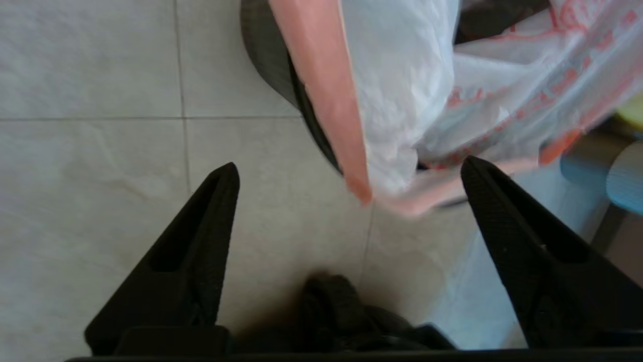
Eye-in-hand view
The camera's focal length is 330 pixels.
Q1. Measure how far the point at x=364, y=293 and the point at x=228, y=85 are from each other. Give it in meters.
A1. Approximately 0.48 metres.

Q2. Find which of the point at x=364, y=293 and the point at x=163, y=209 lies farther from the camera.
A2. The point at x=364, y=293 is the more distant one.

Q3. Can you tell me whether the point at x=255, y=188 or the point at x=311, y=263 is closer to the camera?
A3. Pretty sure it's the point at x=255, y=188.

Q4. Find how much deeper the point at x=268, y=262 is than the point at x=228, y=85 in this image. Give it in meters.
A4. Roughly 0.14 metres farther from the camera.

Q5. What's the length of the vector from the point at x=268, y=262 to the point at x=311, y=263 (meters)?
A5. Around 0.08 metres.

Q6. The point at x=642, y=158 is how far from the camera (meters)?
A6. Looks like 0.64 metres.

